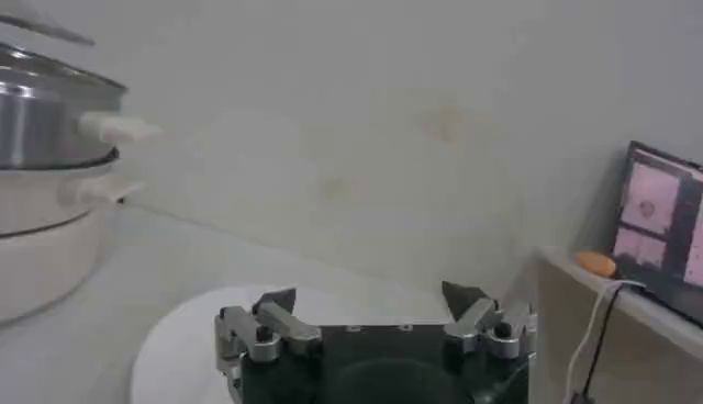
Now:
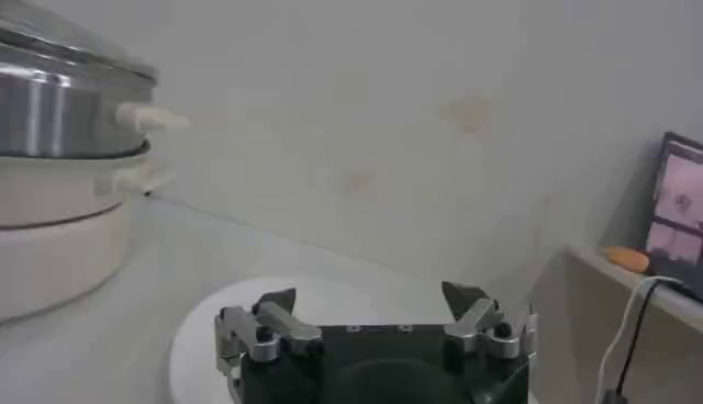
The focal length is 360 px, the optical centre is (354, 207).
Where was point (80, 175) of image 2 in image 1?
[43, 185]
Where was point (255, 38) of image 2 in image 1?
[231, 46]
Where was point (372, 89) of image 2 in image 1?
[348, 97]
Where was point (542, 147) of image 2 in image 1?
[514, 155]
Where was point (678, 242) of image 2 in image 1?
[643, 246]
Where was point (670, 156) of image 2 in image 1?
[636, 164]
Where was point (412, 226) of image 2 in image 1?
[389, 232]
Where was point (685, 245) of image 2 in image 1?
[650, 250]
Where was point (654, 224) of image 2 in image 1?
[621, 229]
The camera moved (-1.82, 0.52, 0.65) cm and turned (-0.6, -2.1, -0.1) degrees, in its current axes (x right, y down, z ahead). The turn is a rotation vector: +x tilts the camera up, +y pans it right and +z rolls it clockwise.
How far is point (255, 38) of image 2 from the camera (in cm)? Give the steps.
Match in image 1: (231, 46)
Lens distortion: small
With the camera's turn undone = (231, 46) rotated by (0.6, 2.1, 0.1) degrees = (245, 43)
Parallax in x = 245 - 255 = -10 px
Pixels from centre = 245 - 354 = -109 px
Depth = (focal length · move right - pixels from centre · move ahead) / parallax = (360 · (-1.82) - (-109) · 0.65) / (-10) = (-655.2 - (-70.85)) / (-10) = -584.35 / (-10) = 58.4 cm
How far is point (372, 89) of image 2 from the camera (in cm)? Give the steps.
Match in image 1: (348, 97)
Lens distortion: small
With the camera's turn undone = (348, 97) rotated by (0.6, 2.1, 0.1) degrees = (361, 93)
Parallax in x = 361 - 372 = -11 px
Pixels from centre = 361 - 354 = 7 px
Depth = (focal length · move right - pixels from centre · move ahead) / parallax = (360 · (-1.82) - 7 · 0.65) / (-11) = (-655.2 - 4.55) / (-11) = -659.75 / (-11) = 60.0 cm
